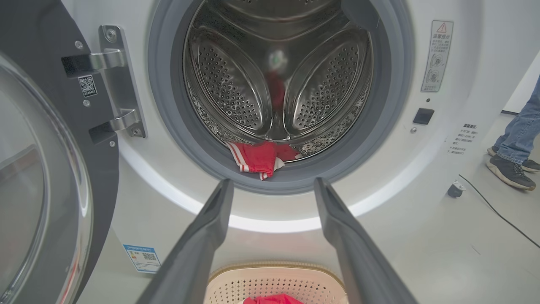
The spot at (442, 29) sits 7.7 in from the camera.
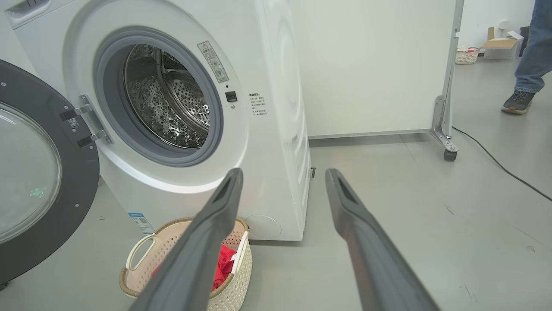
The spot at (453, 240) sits 21.7 in from the camera.
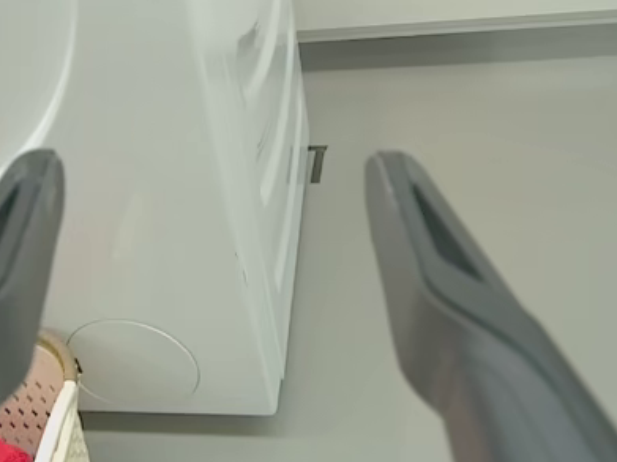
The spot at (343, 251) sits 32.8 in from the camera.
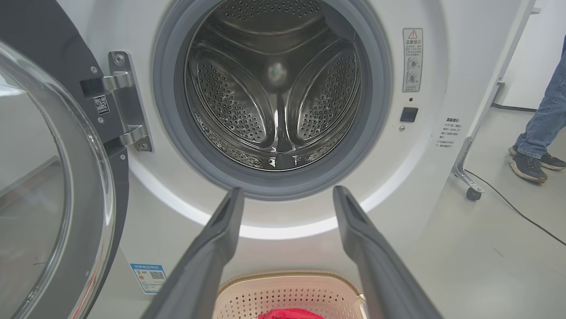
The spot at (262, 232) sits 15.4 in from the camera.
